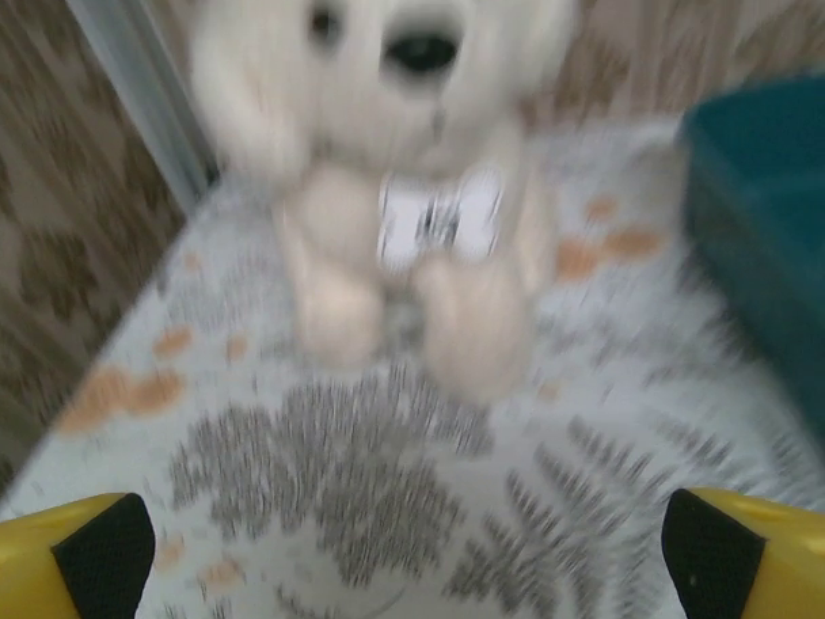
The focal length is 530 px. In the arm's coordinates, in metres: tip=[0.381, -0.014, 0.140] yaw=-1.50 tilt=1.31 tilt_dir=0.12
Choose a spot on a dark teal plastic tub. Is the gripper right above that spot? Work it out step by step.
Dark teal plastic tub: pixel (753, 209)
Spot straight below the gripper: below the picture
Gap right in the picture ≈ 0.134 m
Gap up in the picture ≈ 0.137 m
Picture right, in the arm's axes = (cos(yaw), sin(yaw)) = (cos(-1.50), sin(-1.50)) = (0.071, -0.997)
Picture up, in the arm's axes = (-sin(yaw), cos(yaw)) = (0.997, 0.071)
Move = gap right * picture right + gap up * picture up = 0.134 * (0.071, -0.997) + 0.137 * (0.997, 0.071) = (0.146, -0.124) m
Target = tip + move = (0.381, -0.014) + (0.146, -0.124) = (0.527, -0.138) m
Distance to move = sqrt(0.146^2 + (-0.124)^2) = 0.192 m
Lined up (within 0.02 m)? 0.192 >= 0.02, so no
